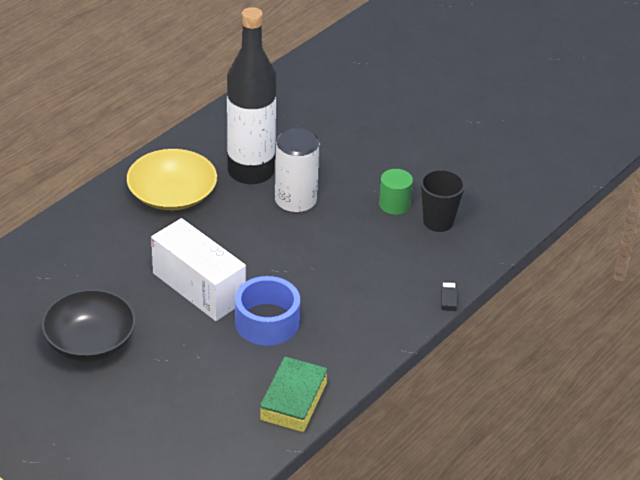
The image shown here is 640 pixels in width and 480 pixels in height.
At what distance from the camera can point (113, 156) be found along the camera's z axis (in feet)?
12.915

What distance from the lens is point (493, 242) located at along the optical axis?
2.394 meters

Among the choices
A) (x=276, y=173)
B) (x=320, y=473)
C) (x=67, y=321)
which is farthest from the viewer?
(x=320, y=473)

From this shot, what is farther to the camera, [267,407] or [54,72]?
[54,72]

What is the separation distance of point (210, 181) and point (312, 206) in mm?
166

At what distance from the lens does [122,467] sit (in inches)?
80.38

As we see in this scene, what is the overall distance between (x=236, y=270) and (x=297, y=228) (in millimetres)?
211

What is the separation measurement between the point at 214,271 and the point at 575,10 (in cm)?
102.5

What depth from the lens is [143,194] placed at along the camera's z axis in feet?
7.990

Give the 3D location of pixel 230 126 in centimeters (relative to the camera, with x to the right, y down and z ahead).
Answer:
(-14.0, -17.7, 242.0)

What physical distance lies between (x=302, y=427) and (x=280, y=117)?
69.4cm

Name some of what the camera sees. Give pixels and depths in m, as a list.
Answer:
- bottle [251, 107]: 2.373 m
- can [296, 170]: 2.367 m

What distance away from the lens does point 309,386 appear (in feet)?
6.950

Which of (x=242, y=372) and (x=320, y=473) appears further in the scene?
(x=320, y=473)

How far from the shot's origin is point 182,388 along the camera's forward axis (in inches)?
84.59

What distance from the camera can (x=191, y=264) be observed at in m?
2.225

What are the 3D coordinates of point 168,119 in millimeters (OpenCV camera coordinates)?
(-396, -315, 4057)

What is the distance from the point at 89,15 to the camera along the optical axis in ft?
14.426
